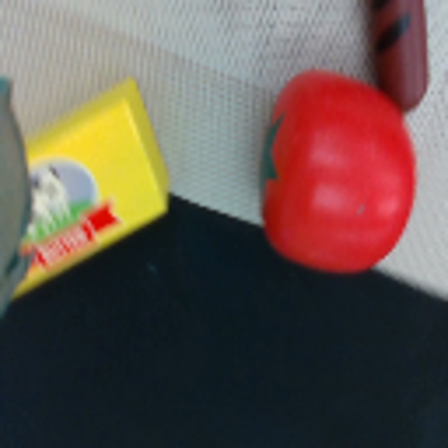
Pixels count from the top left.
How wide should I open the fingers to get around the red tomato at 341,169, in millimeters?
51 millimeters
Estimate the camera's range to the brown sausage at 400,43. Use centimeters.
15.6 centimeters
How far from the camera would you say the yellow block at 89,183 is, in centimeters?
16.6 centimeters
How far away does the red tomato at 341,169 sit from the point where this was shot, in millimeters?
145 millimeters
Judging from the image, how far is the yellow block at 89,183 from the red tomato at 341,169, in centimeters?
9.4 centimeters
